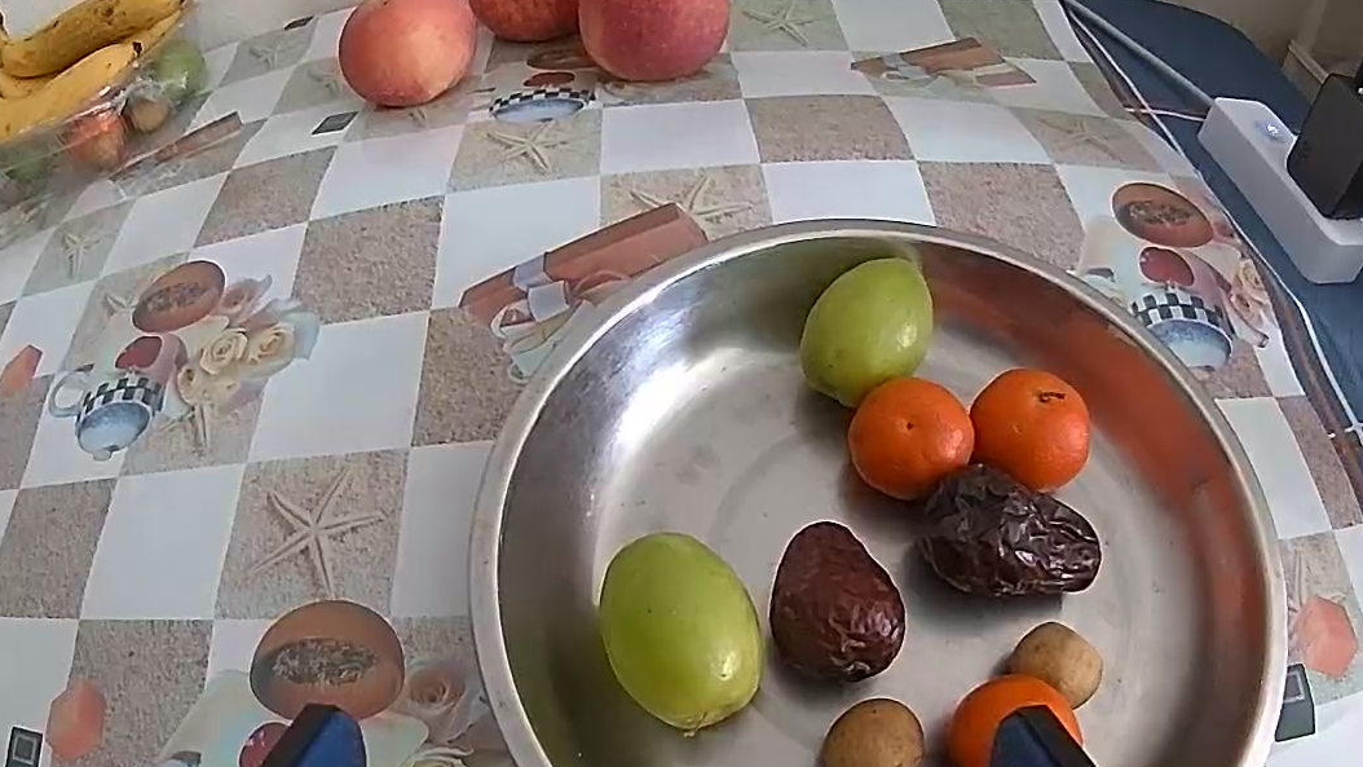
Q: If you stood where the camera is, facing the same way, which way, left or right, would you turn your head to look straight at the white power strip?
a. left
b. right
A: b
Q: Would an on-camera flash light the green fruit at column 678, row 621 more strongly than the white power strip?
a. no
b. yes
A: b
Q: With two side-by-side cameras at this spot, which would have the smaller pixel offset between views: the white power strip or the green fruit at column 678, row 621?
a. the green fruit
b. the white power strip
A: b
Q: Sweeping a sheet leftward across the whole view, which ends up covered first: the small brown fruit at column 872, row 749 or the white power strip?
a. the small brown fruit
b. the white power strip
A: b
